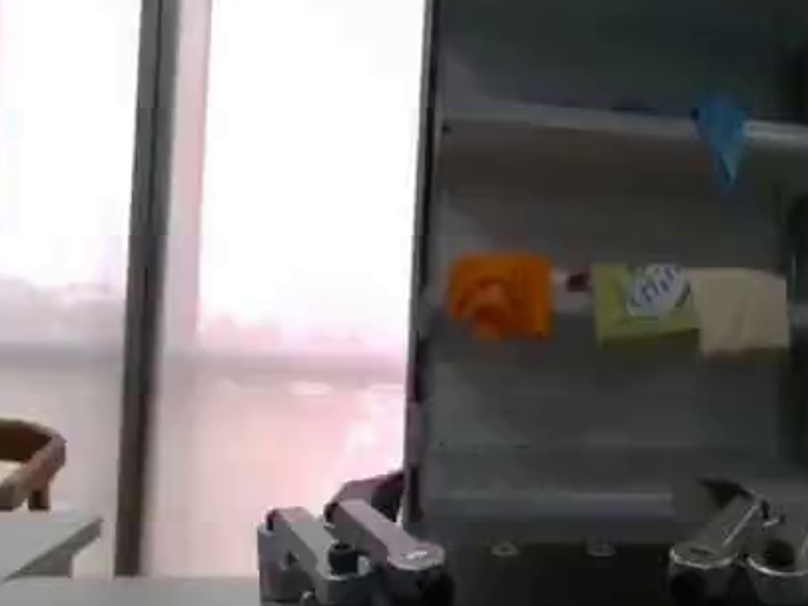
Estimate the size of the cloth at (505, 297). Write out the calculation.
Actual size: about 18.3 cm
Edge pixels: (447, 297), (551, 297)
Size in the image = 551 - 447 = 104 px
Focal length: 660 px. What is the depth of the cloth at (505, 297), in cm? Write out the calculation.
Depth = focal length * actual size / size in the image = 660 * 18.3 / 104 = 116.1 cm
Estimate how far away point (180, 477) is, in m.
1.661
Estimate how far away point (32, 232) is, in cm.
165.1
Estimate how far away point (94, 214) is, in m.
1.667
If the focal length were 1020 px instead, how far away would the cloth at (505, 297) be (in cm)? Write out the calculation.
Depth = focal length * actual size / size in the image = 1020 * 18.3 / 104 = 179.5 cm
